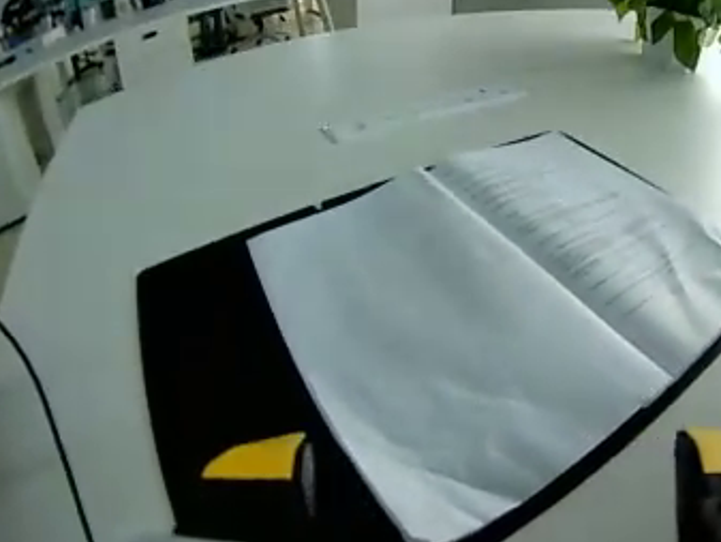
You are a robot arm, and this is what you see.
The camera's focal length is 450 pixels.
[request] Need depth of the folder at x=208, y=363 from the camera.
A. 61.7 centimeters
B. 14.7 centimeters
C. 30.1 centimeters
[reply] C
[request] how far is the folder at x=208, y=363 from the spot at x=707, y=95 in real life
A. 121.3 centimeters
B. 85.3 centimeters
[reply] B
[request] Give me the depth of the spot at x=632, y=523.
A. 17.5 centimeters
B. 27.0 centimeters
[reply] A
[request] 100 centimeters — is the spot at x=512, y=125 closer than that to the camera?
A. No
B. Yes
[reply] B
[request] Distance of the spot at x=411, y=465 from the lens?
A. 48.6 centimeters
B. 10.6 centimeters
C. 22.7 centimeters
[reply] C
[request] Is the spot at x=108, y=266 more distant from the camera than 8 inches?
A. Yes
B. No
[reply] A
